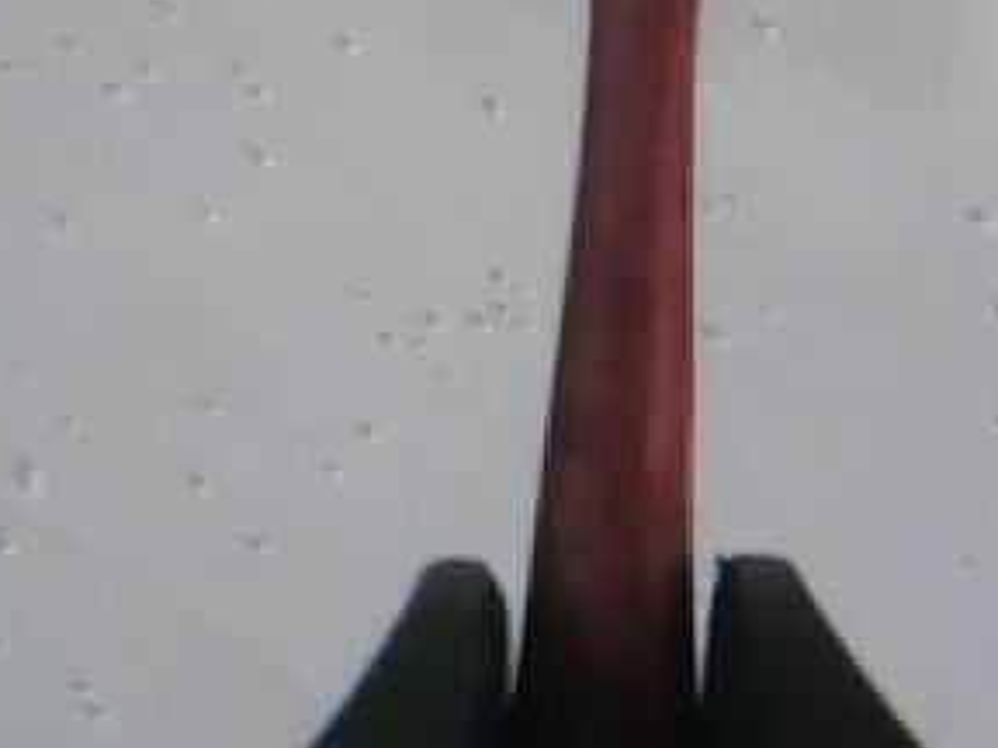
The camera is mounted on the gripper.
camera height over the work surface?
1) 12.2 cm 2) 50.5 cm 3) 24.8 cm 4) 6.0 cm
3
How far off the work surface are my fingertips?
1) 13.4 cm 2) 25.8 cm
1
